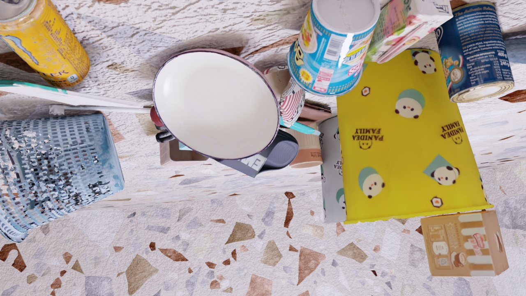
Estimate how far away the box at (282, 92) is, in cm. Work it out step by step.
Edge pixels: (273, 66), (295, 122)
True size ≈ 10.1 cm
Apparent size = √((295 - 273)² + (122 - 66)²) = 60 px
Focal length ≈ 380 px
Depth = focal length · true size / apparent size = 380 · 10.1 / 60 = 64.0 cm
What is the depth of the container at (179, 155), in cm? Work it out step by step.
Edge pixels: (160, 162), (207, 157)
True size ≈ 10.7 cm
Apparent size = √((207 - 160)² + (162 - 157)²) = 47 px
Depth = focal length · true size / apparent size = 380 · 10.7 / 47 = 86.5 cm
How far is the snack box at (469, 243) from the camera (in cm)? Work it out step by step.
Edge pixels: (424, 242), (503, 242)
True size ≈ 12.6 cm
Apparent size = 503 - 424 = 79 px
Depth = focal length · true size / apparent size = 380 · 12.6 / 79 = 60.6 cm
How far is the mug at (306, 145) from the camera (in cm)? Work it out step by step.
Edge pixels: (308, 125), (313, 166)
True size ≈ 10.5 cm
Apparent size = √((313 - 308)² + (166 - 125)²) = 41 px
Depth = focal length · true size / apparent size = 380 · 10.5 / 41 = 97.3 cm
